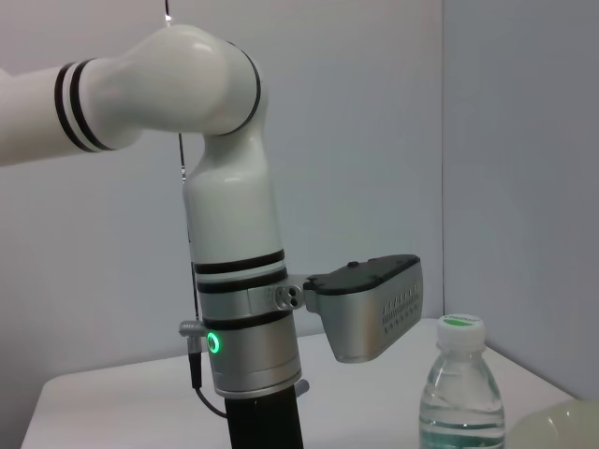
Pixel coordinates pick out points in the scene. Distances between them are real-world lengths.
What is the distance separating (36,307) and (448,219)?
61.5 centimetres

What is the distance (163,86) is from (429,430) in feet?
0.94

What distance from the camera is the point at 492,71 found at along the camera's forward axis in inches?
29.32

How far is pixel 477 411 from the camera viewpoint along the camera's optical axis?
1.261 feet

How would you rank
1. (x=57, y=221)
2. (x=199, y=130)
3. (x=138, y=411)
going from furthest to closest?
(x=57, y=221), (x=138, y=411), (x=199, y=130)

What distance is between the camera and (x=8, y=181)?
0.73 meters

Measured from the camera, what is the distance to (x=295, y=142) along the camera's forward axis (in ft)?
2.72

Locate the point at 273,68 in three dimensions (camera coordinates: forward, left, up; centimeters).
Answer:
(80.4, 4.5, 22.2)

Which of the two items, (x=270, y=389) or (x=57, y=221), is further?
(x=57, y=221)

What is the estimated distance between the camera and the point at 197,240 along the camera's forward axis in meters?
0.35

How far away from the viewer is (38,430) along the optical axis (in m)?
0.63

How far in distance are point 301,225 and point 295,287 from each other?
0.52 meters

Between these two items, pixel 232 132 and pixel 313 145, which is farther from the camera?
pixel 313 145

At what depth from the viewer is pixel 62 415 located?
66.3 cm

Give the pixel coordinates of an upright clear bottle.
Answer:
[458,394]

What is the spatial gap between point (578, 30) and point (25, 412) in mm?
828

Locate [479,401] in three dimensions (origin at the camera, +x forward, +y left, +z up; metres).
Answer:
(0.386, -0.118, -0.119)

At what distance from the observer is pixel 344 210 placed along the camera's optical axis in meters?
0.87
